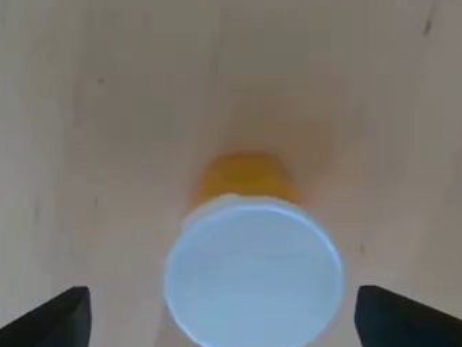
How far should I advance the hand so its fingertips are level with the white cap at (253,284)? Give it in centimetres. 0.6 centimetres
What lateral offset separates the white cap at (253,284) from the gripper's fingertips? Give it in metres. right 0.010 metres
